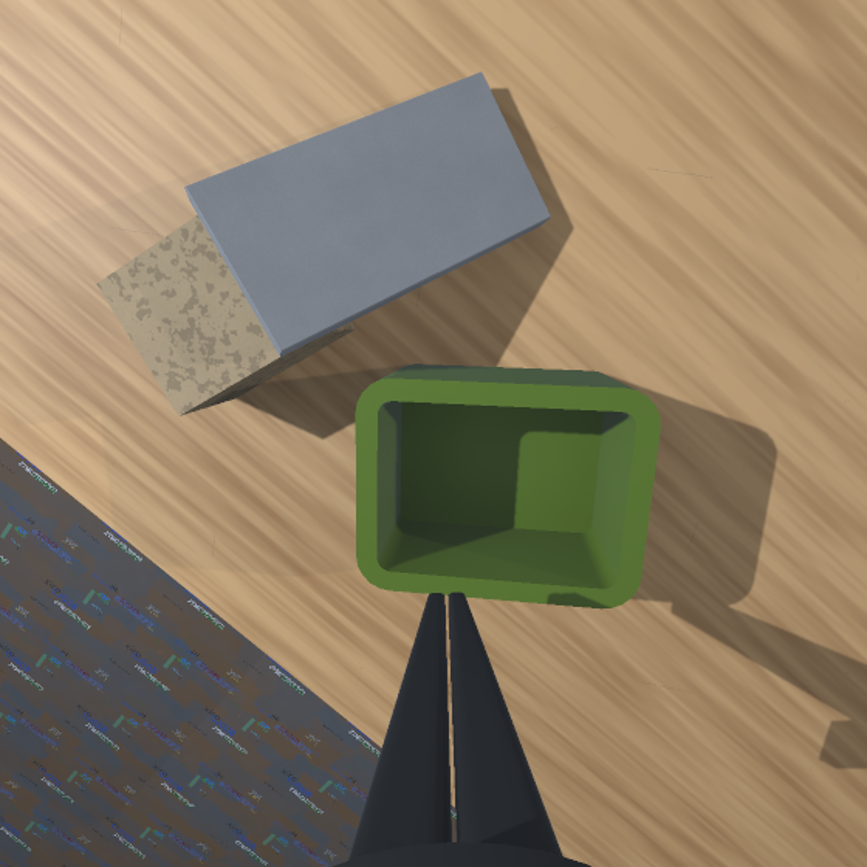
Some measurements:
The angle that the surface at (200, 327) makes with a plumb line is 90 degrees.
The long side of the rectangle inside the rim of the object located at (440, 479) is 9.1 centimetres.
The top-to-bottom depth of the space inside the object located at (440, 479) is 5.2 centimetres.
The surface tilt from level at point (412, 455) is 0 degrees.
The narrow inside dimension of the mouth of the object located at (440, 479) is 6.7 centimetres.
